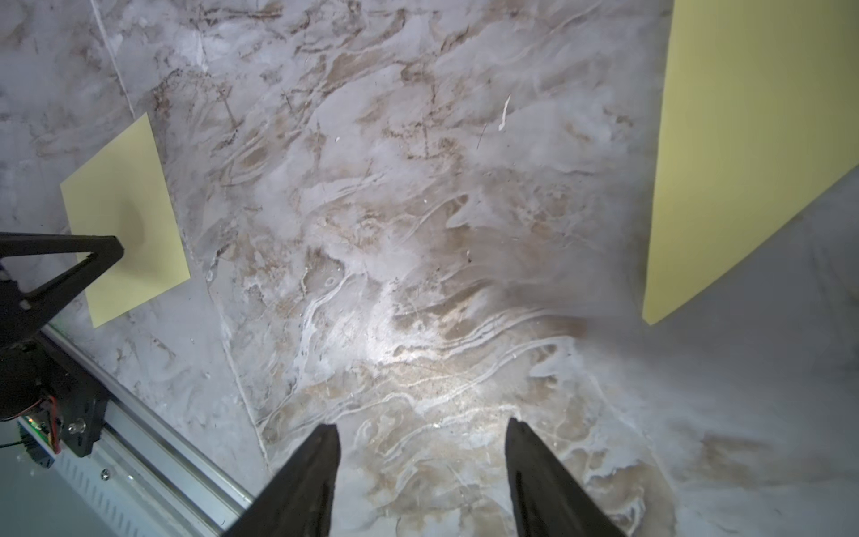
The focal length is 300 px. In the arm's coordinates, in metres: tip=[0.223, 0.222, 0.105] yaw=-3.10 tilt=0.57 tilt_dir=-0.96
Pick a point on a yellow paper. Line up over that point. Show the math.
Yellow paper: pixel (114, 193)
Going straight down, the gripper lands at: (475, 358)
Offset right in the picture ≈ -0.337 m
Offset up in the picture ≈ 0.114 m
Picture right, in the arm's axes = (cos(yaw), sin(yaw)) = (cos(-3.10), sin(-3.10)) = (-0.999, -0.042)
Picture up, in the arm's axes = (-sin(yaw), cos(yaw)) = (0.042, -0.999)
Move = offset right · picture right + offset up · picture up = -0.337 · (-0.999, -0.042) + 0.114 · (0.042, -0.999) = (0.341, -0.100) m
New position = tip + move = (0.223, 0.222) + (0.341, -0.100) = (0.564, 0.122) m
Distance to move = √(0.341² + (-0.100)²) = 0.355 m
Lined up to begin with (within 0.02 m)? 0.355 ≥ 0.02, so no
